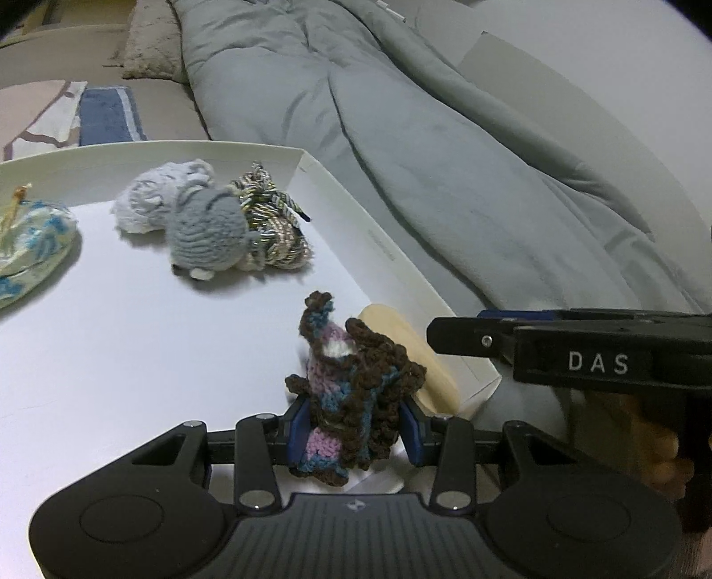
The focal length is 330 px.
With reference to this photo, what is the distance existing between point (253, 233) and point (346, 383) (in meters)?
0.115

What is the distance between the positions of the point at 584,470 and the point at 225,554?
78 millimetres

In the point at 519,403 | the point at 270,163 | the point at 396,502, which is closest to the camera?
the point at 396,502

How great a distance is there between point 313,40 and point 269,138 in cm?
29.2

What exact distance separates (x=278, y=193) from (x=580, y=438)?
0.272m

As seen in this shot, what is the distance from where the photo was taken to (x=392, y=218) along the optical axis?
0.854 feet

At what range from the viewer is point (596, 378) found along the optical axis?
0.268ft

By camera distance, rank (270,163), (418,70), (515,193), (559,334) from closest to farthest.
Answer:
1. (559,334)
2. (515,193)
3. (270,163)
4. (418,70)

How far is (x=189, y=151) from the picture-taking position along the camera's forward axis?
21.0cm

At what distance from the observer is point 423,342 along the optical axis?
23.0 cm

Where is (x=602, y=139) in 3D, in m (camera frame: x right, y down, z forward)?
(0.507, -0.384, 0.461)

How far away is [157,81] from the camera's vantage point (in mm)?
404

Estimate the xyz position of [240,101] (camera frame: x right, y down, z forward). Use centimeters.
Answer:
(-13.6, -26.4, 31.0)

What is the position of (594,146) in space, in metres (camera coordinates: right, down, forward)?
(0.493, -0.369, 0.478)

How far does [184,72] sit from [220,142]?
445 mm

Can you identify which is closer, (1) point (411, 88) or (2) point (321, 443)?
(2) point (321, 443)

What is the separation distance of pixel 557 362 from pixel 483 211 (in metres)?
0.170

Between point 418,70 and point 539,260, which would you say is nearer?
point 539,260

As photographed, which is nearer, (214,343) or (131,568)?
(131,568)

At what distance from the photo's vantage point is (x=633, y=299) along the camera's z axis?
25.9 cm

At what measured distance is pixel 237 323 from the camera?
0.190 meters

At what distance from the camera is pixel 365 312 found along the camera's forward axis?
0.216 meters

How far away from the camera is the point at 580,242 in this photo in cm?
27.0
